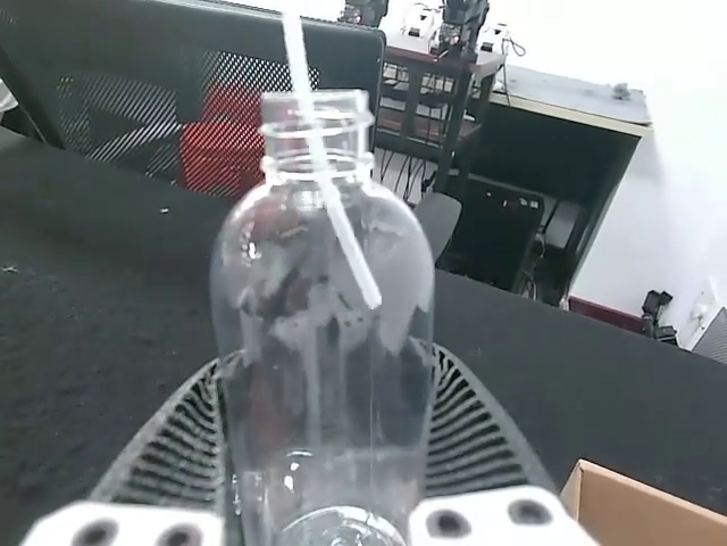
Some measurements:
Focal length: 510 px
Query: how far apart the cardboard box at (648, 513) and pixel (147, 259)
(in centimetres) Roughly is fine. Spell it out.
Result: Thirty-eight centimetres.
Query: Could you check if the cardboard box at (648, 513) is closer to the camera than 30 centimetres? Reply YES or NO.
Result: YES.
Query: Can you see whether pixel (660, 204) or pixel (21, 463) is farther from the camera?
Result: Pixel (660, 204).
